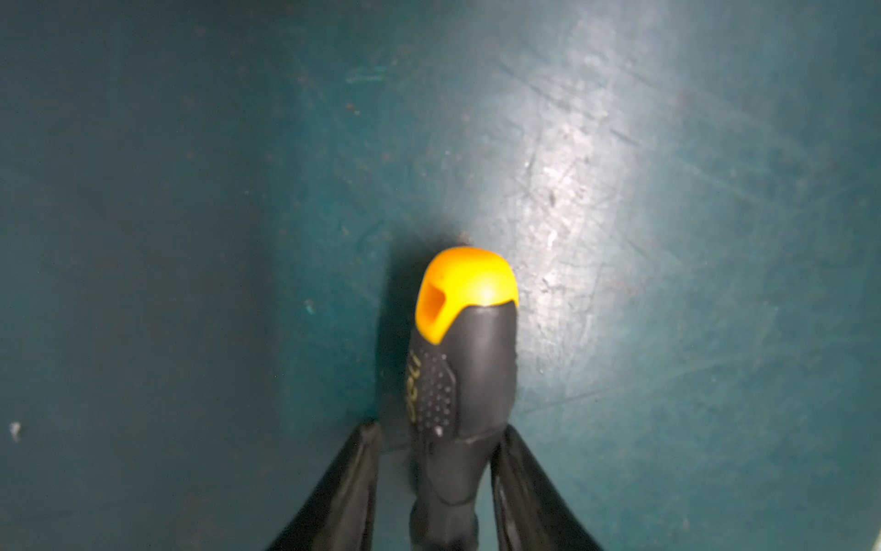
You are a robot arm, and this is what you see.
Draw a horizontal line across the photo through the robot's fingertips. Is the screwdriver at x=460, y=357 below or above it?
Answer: above
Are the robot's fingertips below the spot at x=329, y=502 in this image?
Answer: no
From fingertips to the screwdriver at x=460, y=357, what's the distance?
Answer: approximately 0.040 m
